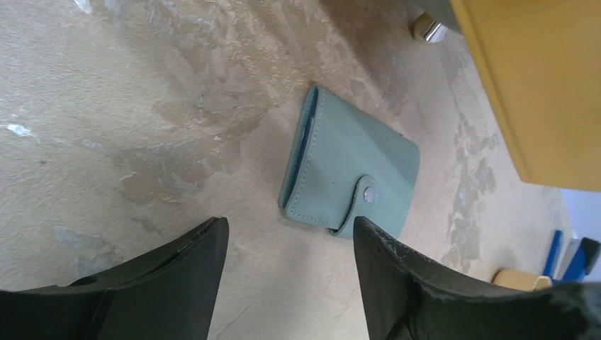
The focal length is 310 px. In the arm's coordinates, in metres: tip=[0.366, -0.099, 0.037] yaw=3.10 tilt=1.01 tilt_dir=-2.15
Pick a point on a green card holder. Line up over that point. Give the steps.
Green card holder: at (354, 163)
Where the gripper would land: (261, 217)
Gap right in the image ≈ 0.054 m
Gap up in the image ≈ 0.030 m
Image right, in the arm's axes = (cos(yaw), sin(yaw)) = (cos(3.10), sin(3.10)) = (-0.999, 0.042)
Image up, in the arm's axes = (-sin(yaw), cos(yaw)) = (-0.042, -0.999)
Move = gap right × image right + gap up × image up = 0.054 × (-0.999, 0.042) + 0.030 × (-0.042, -0.999) = (-0.055, -0.028) m
Goal = tip + move = (0.366, -0.099) + (-0.055, -0.028) = (0.311, -0.127) m
Distance to move = √((-0.055)² + (-0.028)²) = 0.062 m
Lined up to begin with (within 0.02 m)? 0.062 ≥ 0.02, so no
